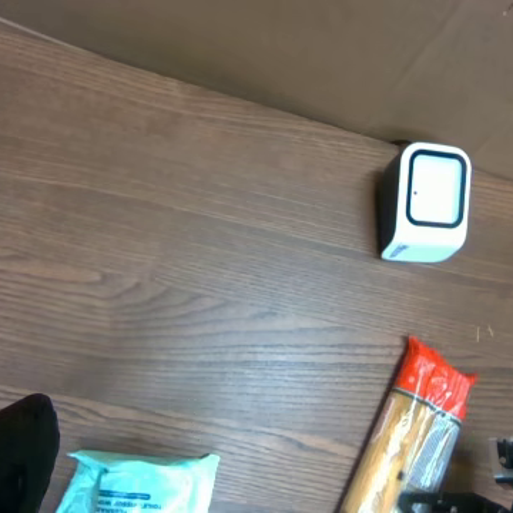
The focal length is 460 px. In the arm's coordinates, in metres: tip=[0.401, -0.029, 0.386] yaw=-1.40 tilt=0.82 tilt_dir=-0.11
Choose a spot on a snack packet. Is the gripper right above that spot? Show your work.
Snack packet: pixel (123, 483)
Going straight down, the gripper lands at: (180, 412)
Gap right in the image ≈ -0.046 m
Gap up in the image ≈ -0.061 m
Image right, in the arm's axes = (cos(yaw), sin(yaw)) = (cos(-1.40), sin(-1.40)) = (0.170, -0.985)
Image up, in the arm's axes = (-sin(yaw), cos(yaw)) = (0.985, 0.170)
Move = gap right * image right + gap up * image up = -0.046 * (0.170, -0.985) + (-0.061) * (0.985, 0.170) = (-0.068, 0.035) m
Target = tip + move = (0.401, -0.029) + (-0.068, 0.035) = (0.333, 0.006) m
Distance to move = sqrt((-0.068)^2 + 0.035^2) = 0.076 m
Lined up (within 0.02 m)? 0.076 >= 0.02, so no
